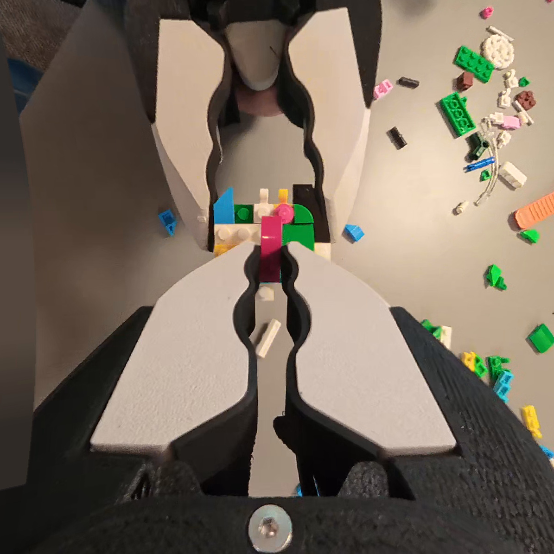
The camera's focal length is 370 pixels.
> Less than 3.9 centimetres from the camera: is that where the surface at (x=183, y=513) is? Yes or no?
no
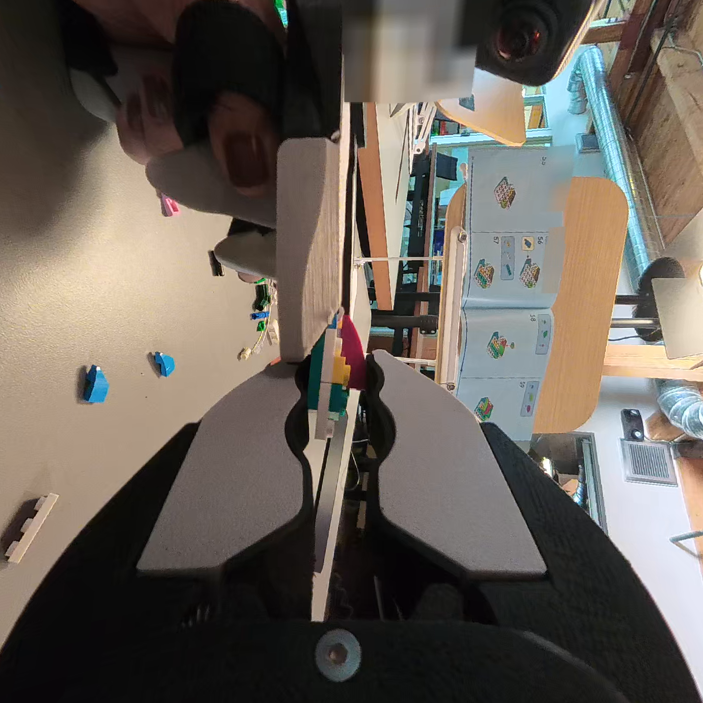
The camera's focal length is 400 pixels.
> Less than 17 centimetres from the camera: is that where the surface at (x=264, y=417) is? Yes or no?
yes
